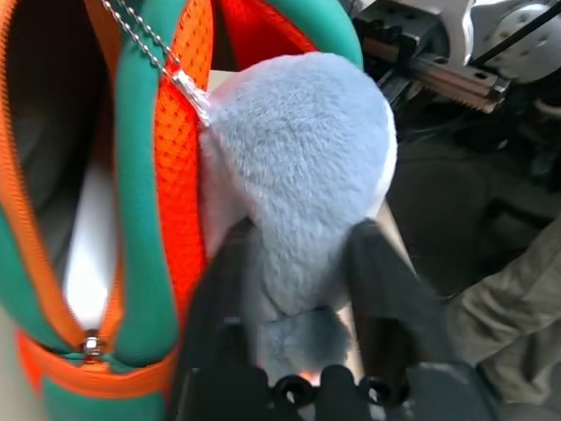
### Out of point (172, 335) and point (448, 358), which is closer in?
Point (448, 358)

### Between the plush fish toy at (301, 160) and point (170, 61), how far is it? A rough figure will do.
5 centimetres

### Estimate the real-world distance between point (448, 358) and point (275, 93). A rough figure will do.
8 centimetres

### Is the gap between the camera and the plush fish toy at (301, 160) smaller than 20 centimetres? Answer yes or no.
Yes

### How far away does point (358, 82) sit from the point where this was shot? A rough figure will do.
12 centimetres

### What is the depth value of point (275, 93)? A rough figure will do.
11 centimetres

